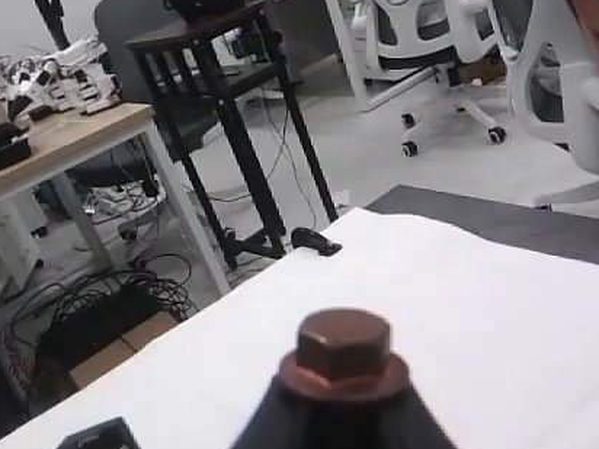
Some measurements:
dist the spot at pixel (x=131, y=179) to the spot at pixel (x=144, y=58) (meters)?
about 0.5 metres
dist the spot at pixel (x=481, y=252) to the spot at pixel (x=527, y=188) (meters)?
about 1.8 metres
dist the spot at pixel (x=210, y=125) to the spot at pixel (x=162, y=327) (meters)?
about 1.0 metres
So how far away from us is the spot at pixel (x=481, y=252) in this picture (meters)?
about 0.7 metres
